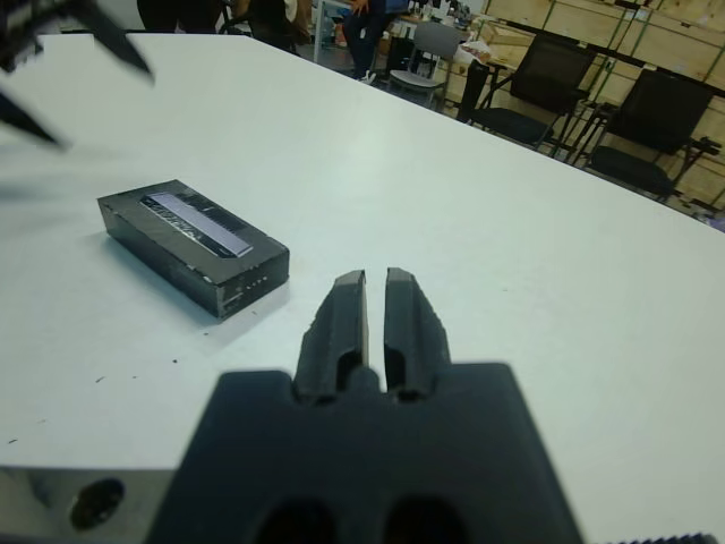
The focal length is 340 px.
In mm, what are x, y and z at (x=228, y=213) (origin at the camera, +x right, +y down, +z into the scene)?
(-100, -53, 232)

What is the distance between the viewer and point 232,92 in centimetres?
50.2

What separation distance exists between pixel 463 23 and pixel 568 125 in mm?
1279

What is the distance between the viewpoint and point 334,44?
11.838 feet

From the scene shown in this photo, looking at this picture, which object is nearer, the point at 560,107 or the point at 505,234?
the point at 505,234

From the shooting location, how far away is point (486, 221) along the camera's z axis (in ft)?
1.169

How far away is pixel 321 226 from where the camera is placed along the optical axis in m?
0.288

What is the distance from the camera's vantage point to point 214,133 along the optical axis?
38.4cm

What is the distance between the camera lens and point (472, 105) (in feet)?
7.223

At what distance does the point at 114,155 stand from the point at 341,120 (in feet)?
0.993

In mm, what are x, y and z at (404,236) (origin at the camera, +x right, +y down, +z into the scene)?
(28, -49, 304)

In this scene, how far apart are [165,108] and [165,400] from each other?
1.341ft

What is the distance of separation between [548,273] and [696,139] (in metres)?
2.448

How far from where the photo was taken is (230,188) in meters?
0.304

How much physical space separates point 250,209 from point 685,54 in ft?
8.848

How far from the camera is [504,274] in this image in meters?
0.291

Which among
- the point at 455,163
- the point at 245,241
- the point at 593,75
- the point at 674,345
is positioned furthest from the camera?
the point at 593,75

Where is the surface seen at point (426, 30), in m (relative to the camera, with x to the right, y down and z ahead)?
(0.396, -1.969, 2.523)

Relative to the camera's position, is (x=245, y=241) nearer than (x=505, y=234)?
Yes

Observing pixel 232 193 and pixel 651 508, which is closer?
pixel 651 508

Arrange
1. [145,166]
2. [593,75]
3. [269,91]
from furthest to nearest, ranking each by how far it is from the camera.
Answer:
1. [593,75]
2. [269,91]
3. [145,166]

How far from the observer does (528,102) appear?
222.6 centimetres

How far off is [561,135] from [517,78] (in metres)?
0.481
